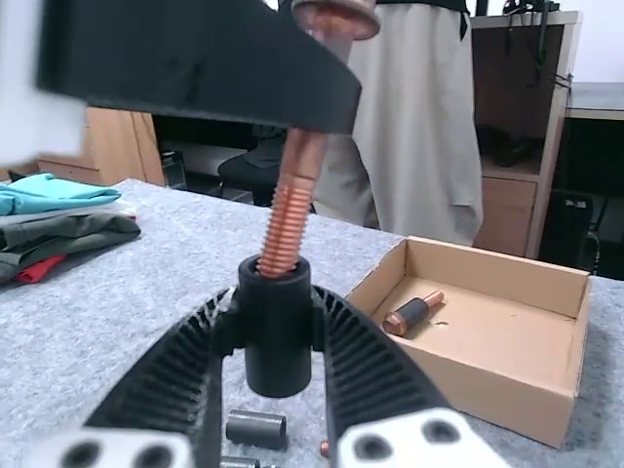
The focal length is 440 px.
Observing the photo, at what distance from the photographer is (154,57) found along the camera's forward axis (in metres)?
0.070

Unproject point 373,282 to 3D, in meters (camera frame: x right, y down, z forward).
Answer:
(0.055, 0.046, 0.367)

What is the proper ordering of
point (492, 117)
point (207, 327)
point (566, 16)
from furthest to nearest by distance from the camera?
point (492, 117) > point (566, 16) > point (207, 327)

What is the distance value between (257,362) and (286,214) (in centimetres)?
4.3

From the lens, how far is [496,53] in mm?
918

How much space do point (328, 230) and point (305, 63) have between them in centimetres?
43.3

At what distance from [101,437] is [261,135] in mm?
1617

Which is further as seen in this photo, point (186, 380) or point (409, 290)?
point (409, 290)

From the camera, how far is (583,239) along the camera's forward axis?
1.207 m

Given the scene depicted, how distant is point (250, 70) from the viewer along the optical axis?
0.281 ft

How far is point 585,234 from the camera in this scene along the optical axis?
1.197 metres

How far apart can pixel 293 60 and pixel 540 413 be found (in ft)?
0.797

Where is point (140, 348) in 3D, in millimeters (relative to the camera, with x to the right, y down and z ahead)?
(-128, 94, 342)

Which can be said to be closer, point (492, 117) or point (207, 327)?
point (207, 327)

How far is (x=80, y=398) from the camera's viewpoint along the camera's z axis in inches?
11.83

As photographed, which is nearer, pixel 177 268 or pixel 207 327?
pixel 207 327

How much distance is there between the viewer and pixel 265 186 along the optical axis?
1.461m

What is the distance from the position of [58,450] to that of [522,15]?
0.930 m

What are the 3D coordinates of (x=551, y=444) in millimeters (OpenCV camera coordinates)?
(136, 121, 247)

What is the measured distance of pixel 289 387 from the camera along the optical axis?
5.07 inches

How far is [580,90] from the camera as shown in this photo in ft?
3.930

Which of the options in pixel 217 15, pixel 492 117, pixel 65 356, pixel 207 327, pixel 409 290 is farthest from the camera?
pixel 492 117
